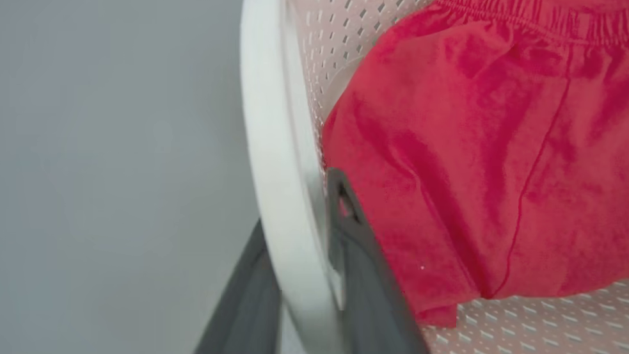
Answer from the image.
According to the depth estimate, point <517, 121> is 0.15 m from the camera.
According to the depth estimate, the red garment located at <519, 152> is 0.15 m from the camera.
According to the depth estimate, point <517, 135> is 0.15 m from the camera.
